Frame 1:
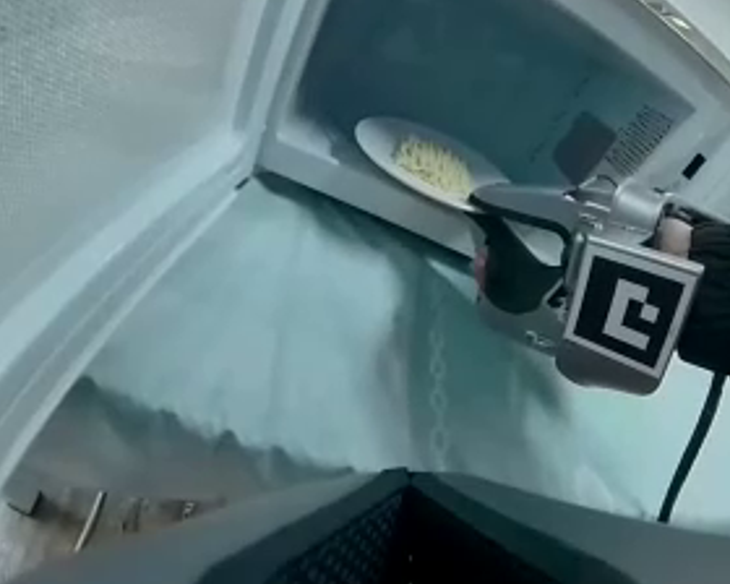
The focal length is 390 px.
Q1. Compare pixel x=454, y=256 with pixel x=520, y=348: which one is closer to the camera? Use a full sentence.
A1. Pixel x=454, y=256 and pixel x=520, y=348 differ in depth, and the closer of them is pixel x=520, y=348.

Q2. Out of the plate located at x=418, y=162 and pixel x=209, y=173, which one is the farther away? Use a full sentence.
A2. Comparing the plate located at x=418, y=162 with pixel x=209, y=173, the object at greater depth is the plate located at x=418, y=162.

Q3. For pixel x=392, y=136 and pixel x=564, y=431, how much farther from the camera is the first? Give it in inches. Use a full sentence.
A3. Relative to the camera, pixel x=392, y=136 is deeper than pixel x=564, y=431 by 3.7 in.

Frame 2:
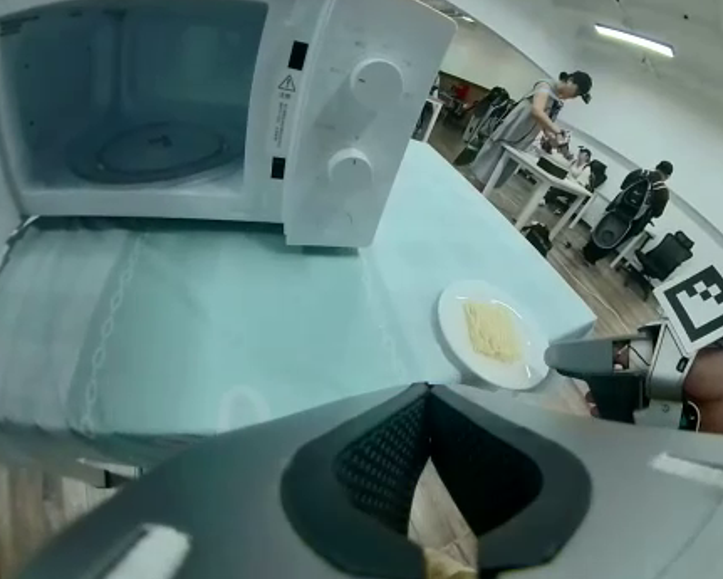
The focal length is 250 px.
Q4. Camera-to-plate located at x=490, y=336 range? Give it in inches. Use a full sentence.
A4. In camera coordinates, the plate located at x=490, y=336 has a depth of 9.9 in.

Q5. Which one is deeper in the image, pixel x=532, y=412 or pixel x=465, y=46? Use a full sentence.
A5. In terms of distance to the camera, between pixel x=465, y=46 and pixel x=532, y=412 the larger belongs to pixel x=465, y=46.

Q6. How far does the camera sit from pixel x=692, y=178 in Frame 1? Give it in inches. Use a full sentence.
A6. Measured from the camera, pixel x=692, y=178 in Frame 1 is 9.7 in away.

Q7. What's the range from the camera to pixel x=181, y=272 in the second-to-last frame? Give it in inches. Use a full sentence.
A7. Seen from the camera, pixel x=181, y=272 in the second-to-last frame lies at a depth of 8.7 in.

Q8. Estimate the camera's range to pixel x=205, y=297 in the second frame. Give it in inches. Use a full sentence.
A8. The distance between the lens and pixel x=205, y=297 in the second frame is 8.6 in.

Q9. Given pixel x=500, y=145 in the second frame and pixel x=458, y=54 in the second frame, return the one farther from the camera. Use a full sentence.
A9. For pixel x=500, y=145 in the second frame versus pixel x=458, y=54 in the second frame, the deeper object is pixel x=458, y=54 in the second frame.

